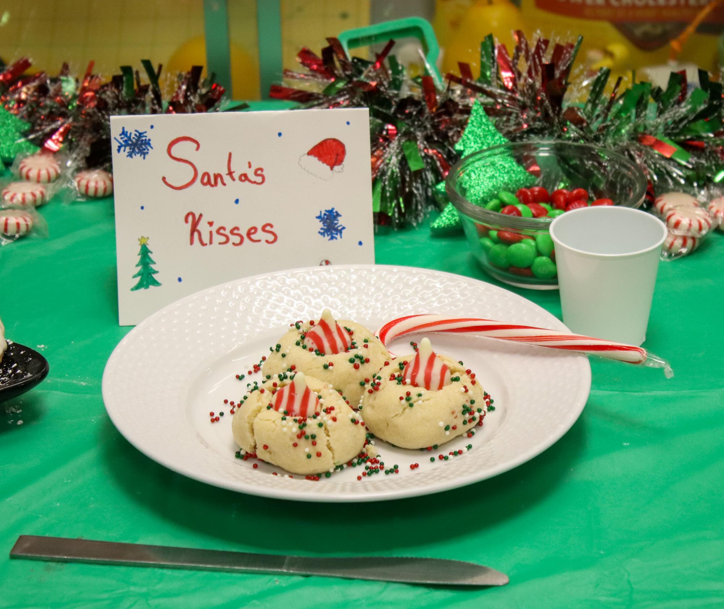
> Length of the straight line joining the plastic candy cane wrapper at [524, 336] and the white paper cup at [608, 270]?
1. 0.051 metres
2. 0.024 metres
1
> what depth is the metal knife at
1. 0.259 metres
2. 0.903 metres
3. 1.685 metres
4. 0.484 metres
4
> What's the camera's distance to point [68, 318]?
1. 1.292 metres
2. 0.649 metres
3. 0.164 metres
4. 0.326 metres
2
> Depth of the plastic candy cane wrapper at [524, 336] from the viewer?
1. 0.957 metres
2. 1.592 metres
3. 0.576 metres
3
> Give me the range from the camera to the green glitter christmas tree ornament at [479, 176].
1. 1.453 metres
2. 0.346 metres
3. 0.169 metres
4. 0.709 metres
4
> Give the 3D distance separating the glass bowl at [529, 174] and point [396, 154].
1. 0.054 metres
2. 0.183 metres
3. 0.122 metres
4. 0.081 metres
4
